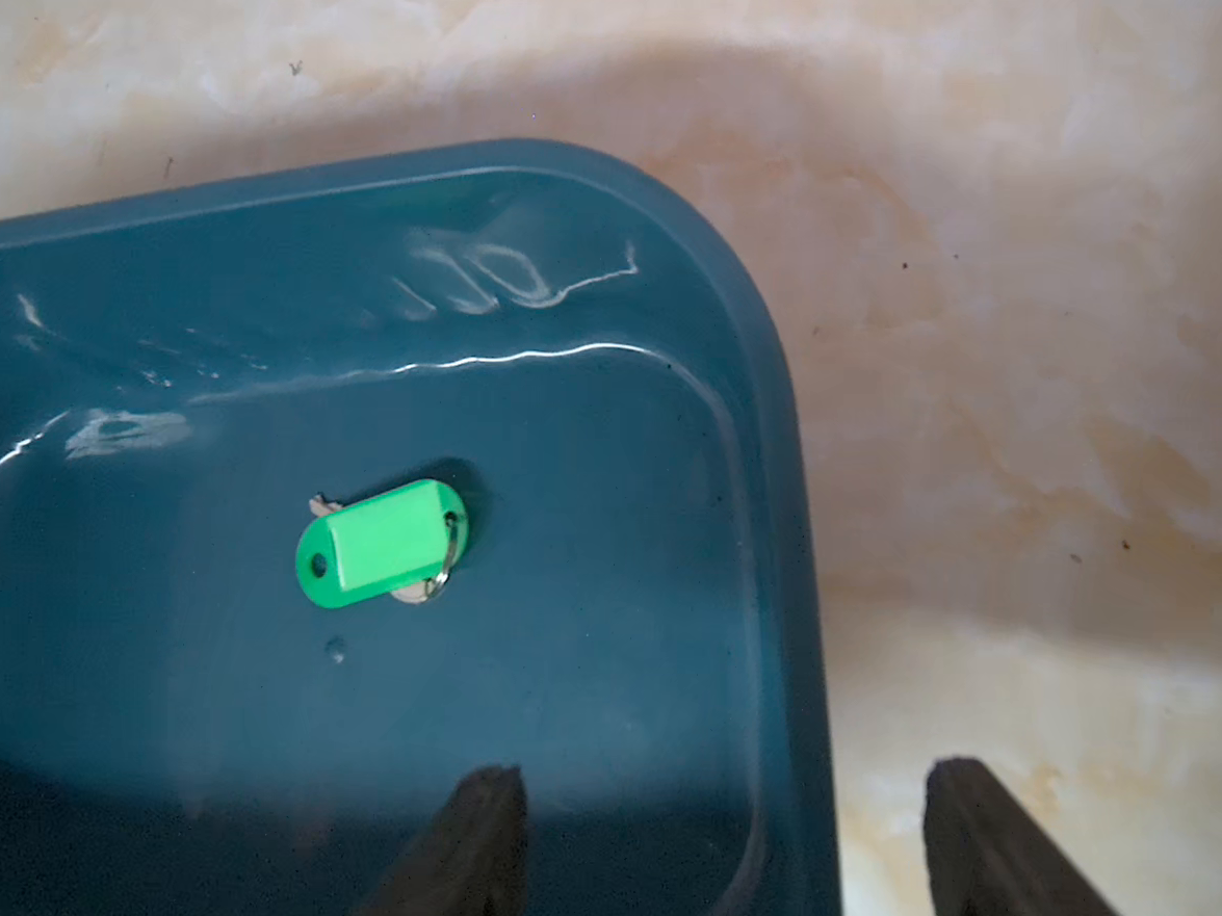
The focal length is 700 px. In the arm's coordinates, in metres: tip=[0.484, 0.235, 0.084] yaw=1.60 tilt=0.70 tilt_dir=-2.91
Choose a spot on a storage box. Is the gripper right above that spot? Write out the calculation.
Storage box: pixel (359, 177)
Where the gripper would land: (765, 733)
Gap right in the picture ~ -0.064 m
Gap up in the picture ~ 0.093 m
Picture right, in the arm's axes = (cos(yaw), sin(yaw)) = (cos(1.60), sin(1.60)) = (-0.029, 1.000)
Picture up, in the arm's axes = (-sin(yaw), cos(yaw)) = (-1.000, -0.029)
Move = gap right * picture right + gap up * picture up = -0.064 * (-0.029, 1.000) + 0.093 * (-1.000, -0.029) = (-0.091, -0.067) m
Target = tip + move = (0.484, 0.235) + (-0.091, -0.067) = (0.393, 0.168) m
Length of the move = sqrt((-0.091)**2 + (-0.067)**2) = 0.113 m
Lined up (within 0.02 m)? 0.113 >= 0.02, so no
